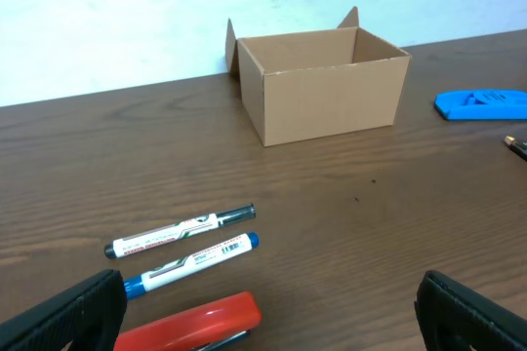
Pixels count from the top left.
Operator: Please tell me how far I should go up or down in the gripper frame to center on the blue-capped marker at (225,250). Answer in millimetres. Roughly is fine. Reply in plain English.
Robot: It's 106mm down in the gripper's frame.
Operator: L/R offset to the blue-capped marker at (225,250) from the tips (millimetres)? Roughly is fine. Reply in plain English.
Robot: Should be 36mm left.
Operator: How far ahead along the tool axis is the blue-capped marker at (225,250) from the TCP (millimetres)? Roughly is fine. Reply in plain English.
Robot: About 148mm.
